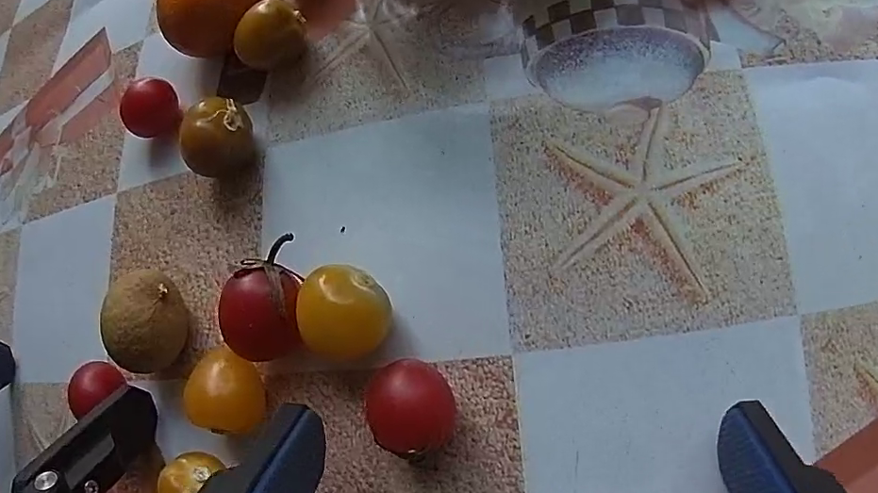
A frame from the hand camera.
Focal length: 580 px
Q: Which direction, left or right, must x grow across the image so that the dull yellow fruit at (143,319) gets a larger x than the red cherry tomato at (410,403)? Format: JSON
A: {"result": "left"}
Q: Seen from the camera, which direction should I sweep my arm to get from the red cherry tomato at (410,403) over to the dull yellow fruit at (143,319): right or left? Format: JSON
A: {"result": "left"}
Q: If you scatter-plot the objects' pixel coordinates on matplotlib's default y-up axes without inverting them, which of the dull yellow fruit at (143,319) or the red cherry tomato at (410,403) is plotted higher? Format: JSON
A: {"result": "the red cherry tomato"}
